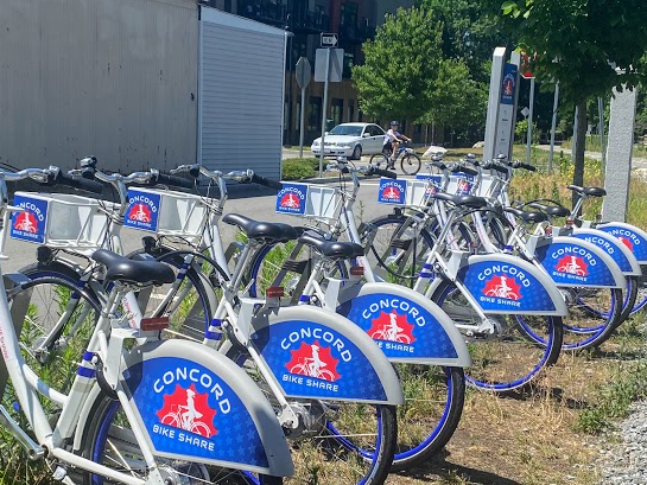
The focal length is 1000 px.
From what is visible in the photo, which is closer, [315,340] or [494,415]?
[315,340]

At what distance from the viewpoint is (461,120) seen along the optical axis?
188 ft

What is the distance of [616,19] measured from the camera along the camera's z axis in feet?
32.1

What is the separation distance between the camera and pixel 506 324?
6.13 metres

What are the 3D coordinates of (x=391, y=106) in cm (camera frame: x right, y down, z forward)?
(359, -729, 5330)

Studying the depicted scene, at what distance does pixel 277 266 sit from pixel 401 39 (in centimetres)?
4844

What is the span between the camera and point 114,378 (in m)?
3.07

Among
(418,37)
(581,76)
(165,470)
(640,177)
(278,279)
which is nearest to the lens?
(165,470)

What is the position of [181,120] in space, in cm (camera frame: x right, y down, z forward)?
(-327, -280, 2273)

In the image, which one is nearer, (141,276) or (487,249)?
(141,276)

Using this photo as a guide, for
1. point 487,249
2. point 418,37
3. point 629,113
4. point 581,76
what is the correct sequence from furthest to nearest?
point 418,37, point 629,113, point 581,76, point 487,249

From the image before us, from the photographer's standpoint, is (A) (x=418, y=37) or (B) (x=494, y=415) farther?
(A) (x=418, y=37)

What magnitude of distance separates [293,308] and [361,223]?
263 cm

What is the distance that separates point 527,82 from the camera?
3067 centimetres

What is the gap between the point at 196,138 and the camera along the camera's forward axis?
23.4 m

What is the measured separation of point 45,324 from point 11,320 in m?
0.74

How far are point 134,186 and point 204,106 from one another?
18915mm

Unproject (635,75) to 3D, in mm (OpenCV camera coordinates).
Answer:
(3276, -1759, 10584)

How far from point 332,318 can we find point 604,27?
715 centimetres

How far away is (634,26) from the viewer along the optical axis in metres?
9.89

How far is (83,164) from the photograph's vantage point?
4.68 m

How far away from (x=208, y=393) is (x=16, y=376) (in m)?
0.89

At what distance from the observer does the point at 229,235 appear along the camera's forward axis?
39.3 ft
